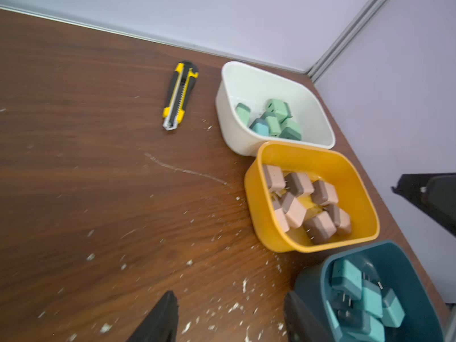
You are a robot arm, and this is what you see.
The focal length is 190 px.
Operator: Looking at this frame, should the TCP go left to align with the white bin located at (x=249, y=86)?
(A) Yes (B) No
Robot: B
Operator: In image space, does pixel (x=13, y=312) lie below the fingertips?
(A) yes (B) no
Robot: A
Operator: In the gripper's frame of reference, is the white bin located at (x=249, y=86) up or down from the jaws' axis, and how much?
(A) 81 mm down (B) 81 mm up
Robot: B
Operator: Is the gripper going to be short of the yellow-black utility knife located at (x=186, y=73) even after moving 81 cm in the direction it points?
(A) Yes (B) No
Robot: B
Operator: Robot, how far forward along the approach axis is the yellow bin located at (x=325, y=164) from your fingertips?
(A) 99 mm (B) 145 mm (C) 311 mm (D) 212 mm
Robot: C
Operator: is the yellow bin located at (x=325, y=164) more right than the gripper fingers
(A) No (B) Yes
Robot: B
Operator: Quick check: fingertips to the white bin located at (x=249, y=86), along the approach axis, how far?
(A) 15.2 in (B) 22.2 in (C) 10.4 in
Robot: A
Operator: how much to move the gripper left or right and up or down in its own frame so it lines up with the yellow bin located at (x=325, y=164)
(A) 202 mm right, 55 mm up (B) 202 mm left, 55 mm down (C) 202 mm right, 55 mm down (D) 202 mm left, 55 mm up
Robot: C
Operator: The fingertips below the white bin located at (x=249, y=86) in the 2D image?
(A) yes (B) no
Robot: A
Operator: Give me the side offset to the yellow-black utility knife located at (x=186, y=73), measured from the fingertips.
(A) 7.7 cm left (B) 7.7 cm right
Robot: A
